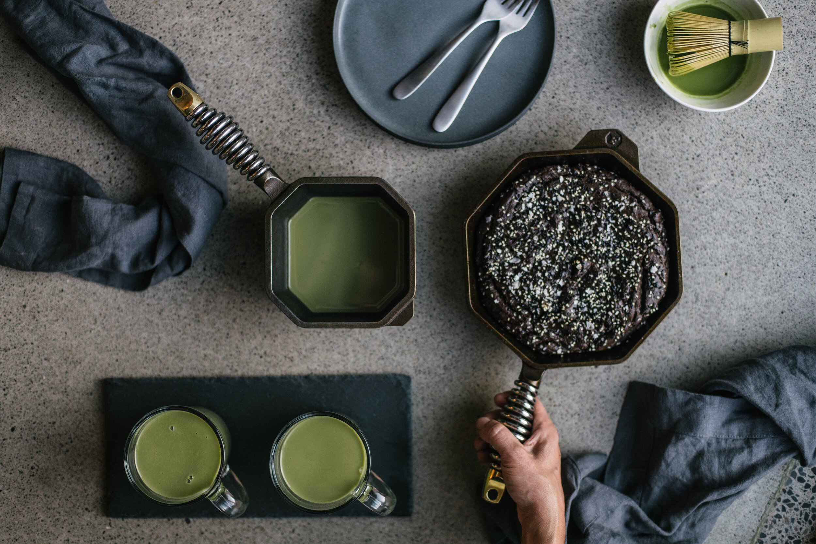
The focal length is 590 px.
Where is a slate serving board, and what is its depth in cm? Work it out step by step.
Location: (259, 433)
Edges: (105, 440), (409, 426)
Size in pixels = √((409 − 105)² + (440 − 426)²) = 304 px
Actual size ≈ 30.9 cm
Distance = focal length × actual size ÷ size in pixels = 590 × 30.9 ÷ 304 = 60.0 cm
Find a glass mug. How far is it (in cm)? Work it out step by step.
Location: (326, 465)
Edges: (277, 437), (395, 504)
Size in pixels = √((395 − 277)² + (504 − 437)²) = 136 px
Actual size ≈ 12.5 cm
Distance = focal length × actual size ÷ size in pixels = 590 × 12.5 ÷ 136 = 54.2 cm
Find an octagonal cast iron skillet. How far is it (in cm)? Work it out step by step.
Location: (533, 360)
Edges: (490, 501), (618, 132)
Size in pixels = √((618 − 490)² + (501 − 132)²) = 391 px
Actual size ≈ 36.0 cm
Distance = focal length × actual size ÷ size in pixels = 590 × 36.0 ÷ 391 = 54.3 cm
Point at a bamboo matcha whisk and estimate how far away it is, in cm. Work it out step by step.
Location: (716, 39)
Edges: (668, 45), (781, 33)
Size in pixels = √((781 − 668)² + (45 − 33)²) = 114 px
Actual size ≈ 10.8 cm
Distance = focal length × actual size ÷ size in pixels = 590 × 10.8 ÷ 114 = 55.9 cm
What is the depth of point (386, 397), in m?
0.604
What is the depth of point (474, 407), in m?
0.613
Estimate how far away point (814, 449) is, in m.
0.582
